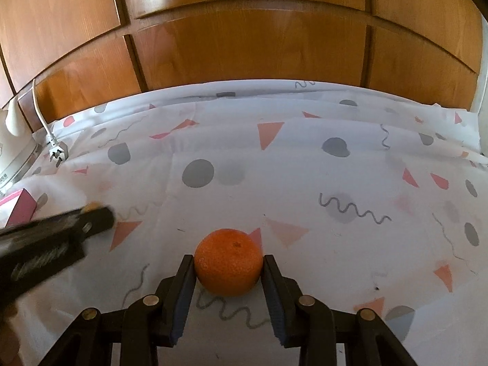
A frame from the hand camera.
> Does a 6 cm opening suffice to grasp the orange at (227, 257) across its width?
Yes.
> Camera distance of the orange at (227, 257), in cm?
10.0 cm.
